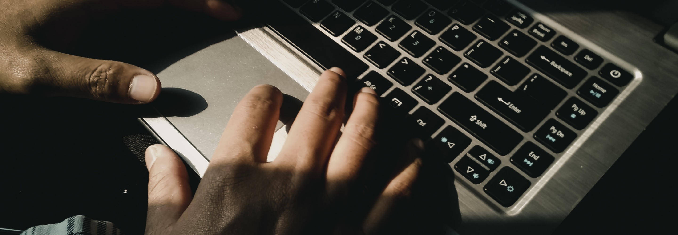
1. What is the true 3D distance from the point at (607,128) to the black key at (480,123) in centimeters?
6.8 centimetres.
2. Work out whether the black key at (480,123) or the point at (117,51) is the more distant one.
The point at (117,51).
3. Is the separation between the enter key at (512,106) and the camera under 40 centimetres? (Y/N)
Y.
